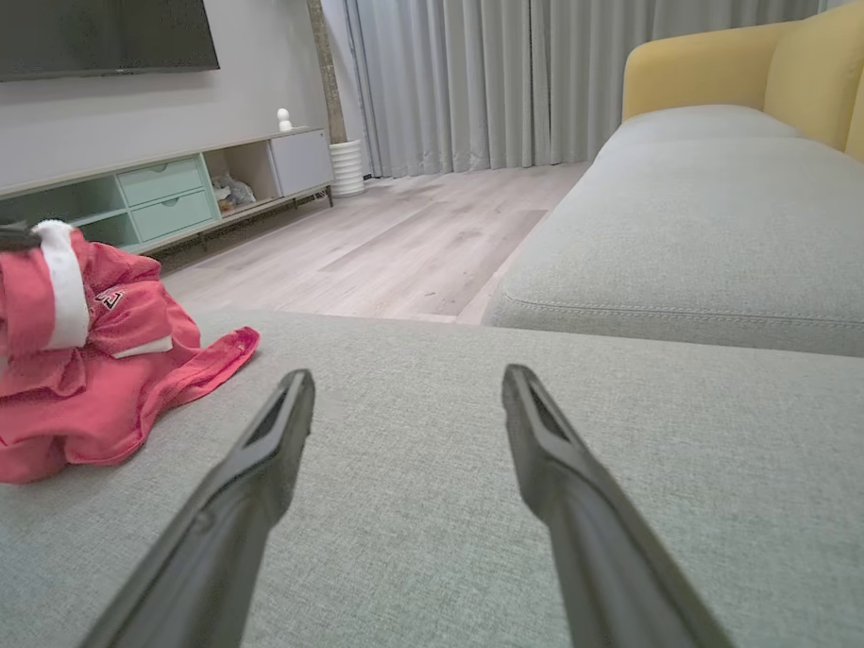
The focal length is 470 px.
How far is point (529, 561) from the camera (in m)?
0.18
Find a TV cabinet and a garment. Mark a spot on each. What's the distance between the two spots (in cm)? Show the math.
TV cabinet: at (156, 200), depth ≈ 203.6 cm
Garment: at (78, 373), depth ≈ 29.1 cm
Offset across the image ≈ 109.4 cm
Depth offset = 203.6 - 29.1 = 174.5 cm
Straight-line distance = sqrt(offset across the image^2 + depth offset^2) = sqrt(109.4^2 + 174.5^2) = 206.0 cm
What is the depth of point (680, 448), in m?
0.22
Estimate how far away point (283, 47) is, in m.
3.03
